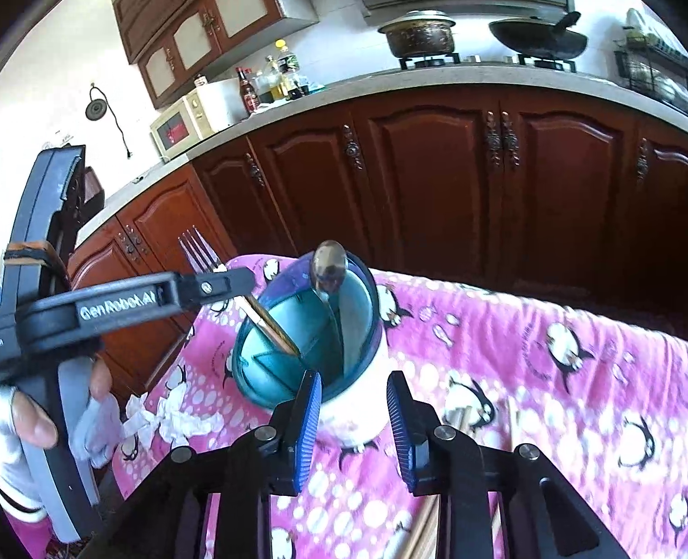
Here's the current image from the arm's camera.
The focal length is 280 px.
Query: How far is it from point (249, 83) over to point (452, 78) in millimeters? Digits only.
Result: 944
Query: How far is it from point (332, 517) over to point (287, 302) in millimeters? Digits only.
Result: 197
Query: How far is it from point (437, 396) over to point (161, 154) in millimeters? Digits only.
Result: 1828
